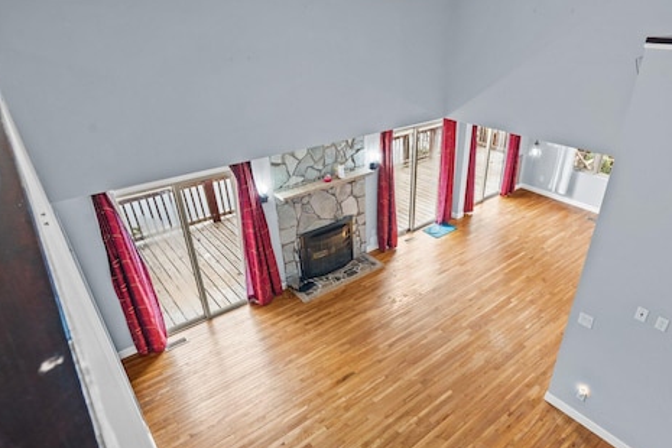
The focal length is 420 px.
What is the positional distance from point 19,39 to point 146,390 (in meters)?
3.39

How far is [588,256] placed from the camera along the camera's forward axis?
3327 mm

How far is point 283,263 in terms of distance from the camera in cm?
611

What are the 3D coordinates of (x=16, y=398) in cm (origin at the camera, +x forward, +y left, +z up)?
(33, 23, -13)

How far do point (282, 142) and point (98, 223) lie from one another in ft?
6.75

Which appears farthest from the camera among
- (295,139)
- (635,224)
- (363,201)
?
(363,201)

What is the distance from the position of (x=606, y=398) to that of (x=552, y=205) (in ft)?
18.4

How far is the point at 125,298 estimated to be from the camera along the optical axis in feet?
15.9

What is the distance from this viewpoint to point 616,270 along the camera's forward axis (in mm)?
3149

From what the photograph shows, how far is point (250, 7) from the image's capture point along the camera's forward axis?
4.37 meters

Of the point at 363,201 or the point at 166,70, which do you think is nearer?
the point at 166,70

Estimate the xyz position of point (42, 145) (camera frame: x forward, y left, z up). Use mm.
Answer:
(3920, 2470, 658)

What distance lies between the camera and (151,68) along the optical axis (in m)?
4.11

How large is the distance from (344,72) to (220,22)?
149cm

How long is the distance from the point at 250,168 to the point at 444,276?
127 inches

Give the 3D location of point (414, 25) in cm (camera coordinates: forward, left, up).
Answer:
(538, -102, 252)

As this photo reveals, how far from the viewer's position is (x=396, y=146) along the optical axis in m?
9.52

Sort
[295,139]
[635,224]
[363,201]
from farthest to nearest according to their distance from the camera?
[363,201], [295,139], [635,224]

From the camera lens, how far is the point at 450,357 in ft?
15.5

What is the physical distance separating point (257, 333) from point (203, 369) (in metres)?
0.77

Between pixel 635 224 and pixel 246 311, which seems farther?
pixel 246 311

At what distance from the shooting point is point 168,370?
16.1 feet

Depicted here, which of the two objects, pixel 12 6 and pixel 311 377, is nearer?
pixel 12 6
